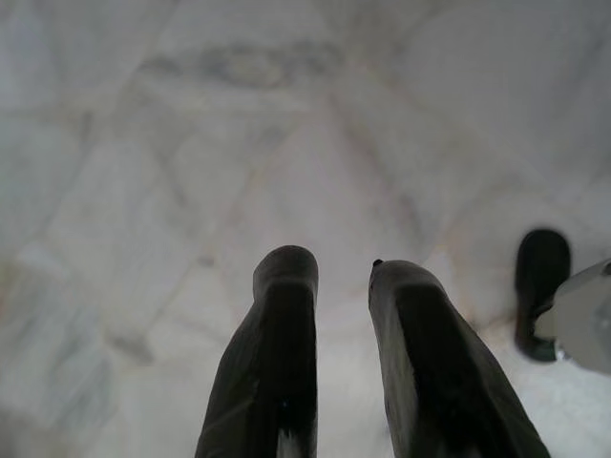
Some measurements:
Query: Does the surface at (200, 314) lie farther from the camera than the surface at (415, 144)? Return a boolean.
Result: true
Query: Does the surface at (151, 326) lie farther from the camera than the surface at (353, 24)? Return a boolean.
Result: true
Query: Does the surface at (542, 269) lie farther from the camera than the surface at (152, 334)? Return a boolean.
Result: false
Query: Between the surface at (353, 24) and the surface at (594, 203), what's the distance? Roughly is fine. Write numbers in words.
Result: nineteen inches
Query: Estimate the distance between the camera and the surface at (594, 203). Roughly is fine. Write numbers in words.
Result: twenty-three inches
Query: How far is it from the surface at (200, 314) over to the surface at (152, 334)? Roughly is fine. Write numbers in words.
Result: five inches
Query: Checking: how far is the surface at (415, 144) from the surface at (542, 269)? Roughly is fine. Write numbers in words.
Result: eleven inches
